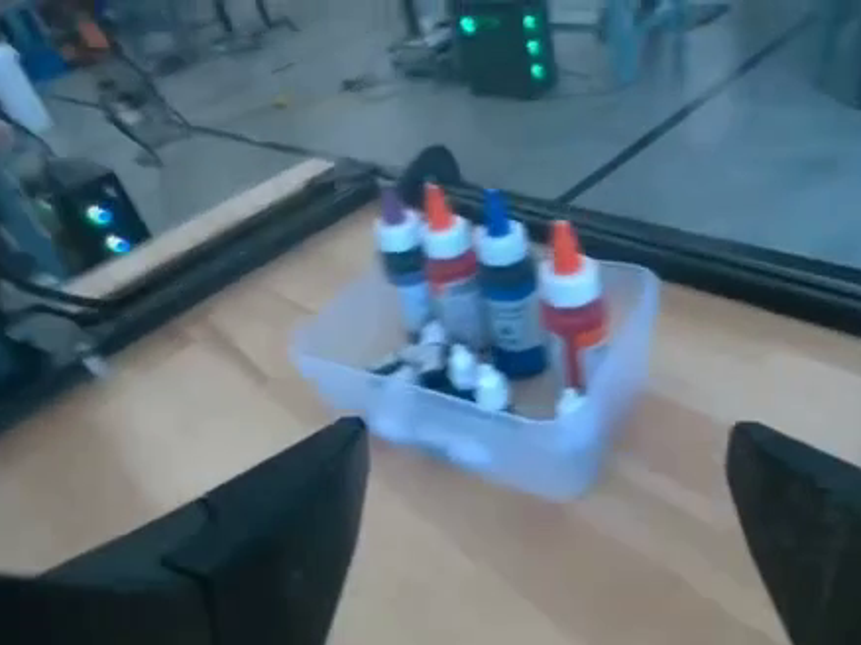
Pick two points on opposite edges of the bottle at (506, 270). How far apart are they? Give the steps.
Actual size ≈ 11.4 cm
Edge pixels: (497, 192), (519, 378)
Apparent size = √((519 - 497)² + (378 - 192)²) = 187 px
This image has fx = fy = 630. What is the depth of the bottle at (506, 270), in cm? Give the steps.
Depth = focal length · actual size / apparent size = 630 · 11.4 / 187 = 38.4 cm
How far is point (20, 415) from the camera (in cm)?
47.6
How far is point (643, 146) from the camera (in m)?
2.79
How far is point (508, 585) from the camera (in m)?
0.29
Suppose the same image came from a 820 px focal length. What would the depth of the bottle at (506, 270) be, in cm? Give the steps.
Depth = focal length · actual size / apparent size = 820 · 11.4 / 187 = 50.0 cm
